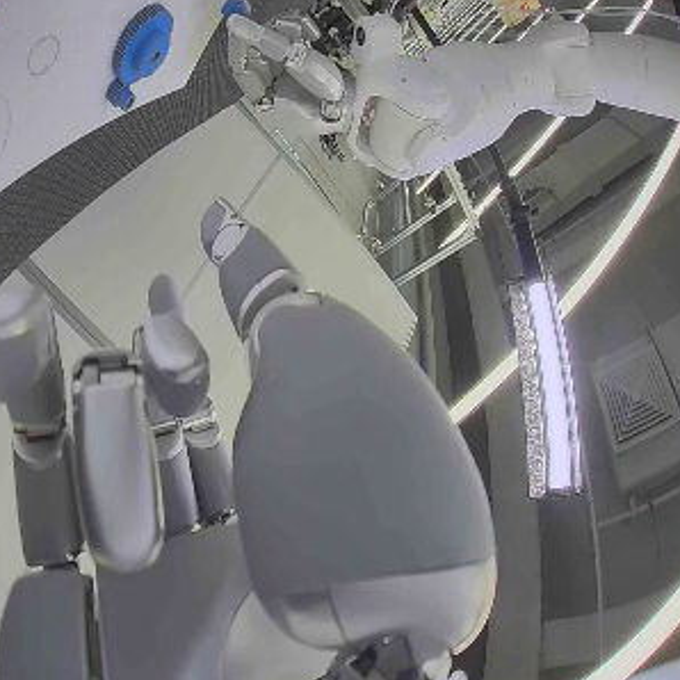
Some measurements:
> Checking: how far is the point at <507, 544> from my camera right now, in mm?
2034 millimetres
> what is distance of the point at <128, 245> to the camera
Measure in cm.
96.2 centimetres
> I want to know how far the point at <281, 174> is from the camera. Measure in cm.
137.1 centimetres
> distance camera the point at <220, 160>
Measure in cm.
121.8 centimetres
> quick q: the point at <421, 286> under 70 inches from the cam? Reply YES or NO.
NO
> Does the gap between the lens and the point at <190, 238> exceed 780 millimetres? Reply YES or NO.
YES
